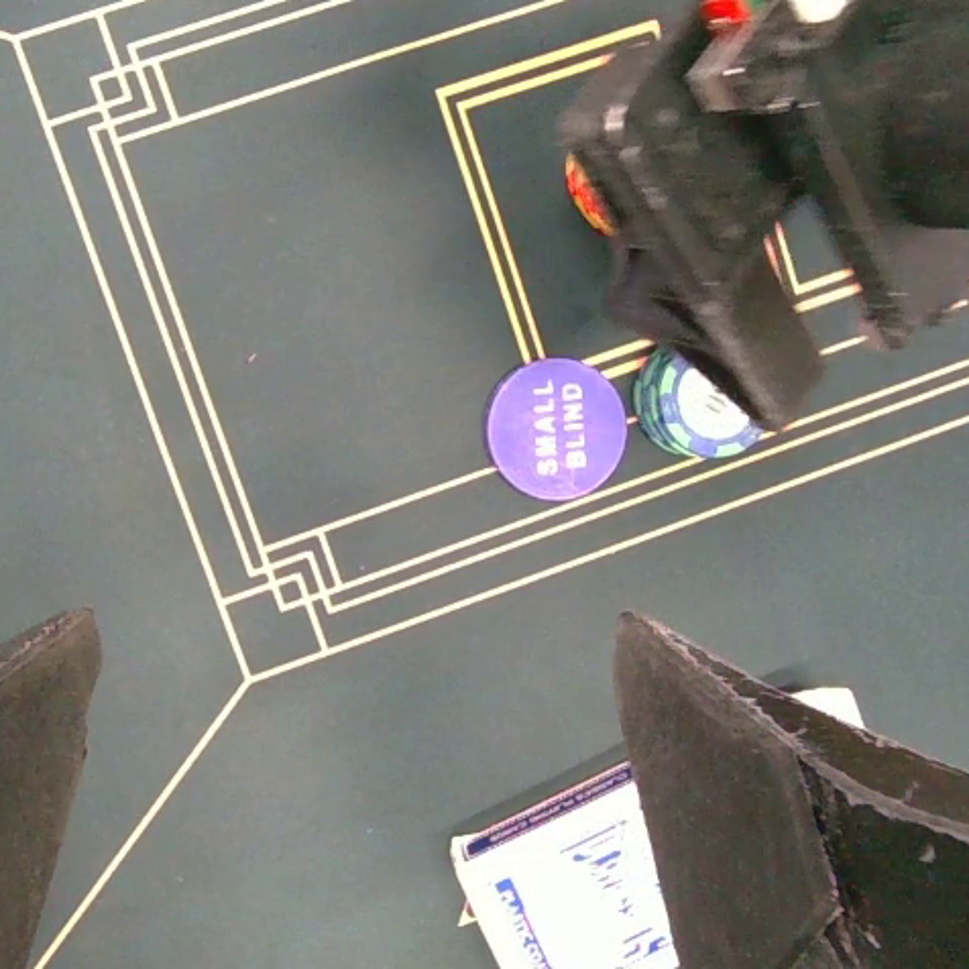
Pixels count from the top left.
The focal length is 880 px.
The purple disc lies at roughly 29 centimeters from the camera.
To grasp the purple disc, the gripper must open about 5 centimeters.
